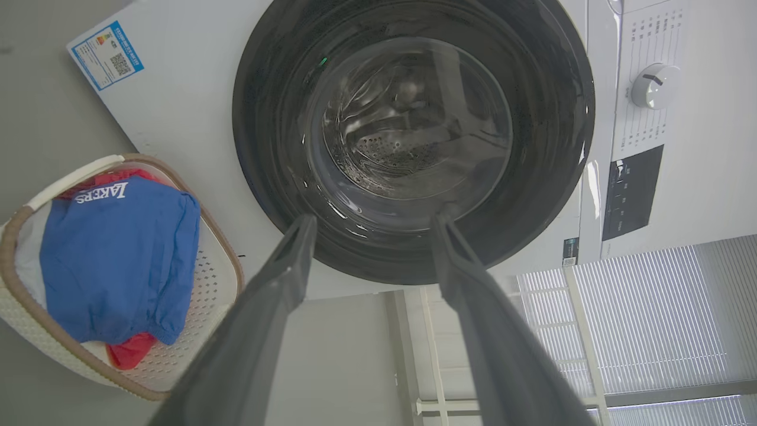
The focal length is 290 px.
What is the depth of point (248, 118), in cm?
40.9
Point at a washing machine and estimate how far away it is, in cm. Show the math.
Pixel: (374, 113)
Opposite edges: (138, 149), (663, 149)
Size in the image = 663 − 138 = 525 px
Real size ≈ 85.9 cm
Depth = focal length × real size / size in the image = 290 × 85.9 / 525 = 47.4 cm
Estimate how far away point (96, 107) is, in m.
0.47
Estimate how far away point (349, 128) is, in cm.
47.3
